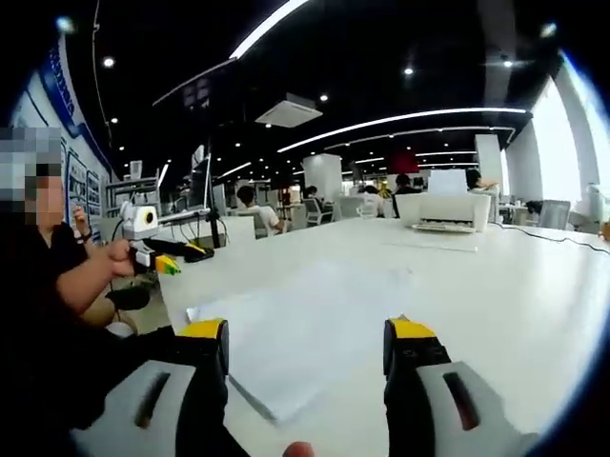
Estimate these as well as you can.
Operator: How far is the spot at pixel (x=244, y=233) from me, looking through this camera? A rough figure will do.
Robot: about 2.1 m
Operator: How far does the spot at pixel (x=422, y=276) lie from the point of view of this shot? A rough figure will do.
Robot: about 0.3 m
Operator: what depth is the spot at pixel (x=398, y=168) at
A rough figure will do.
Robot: about 2.8 m
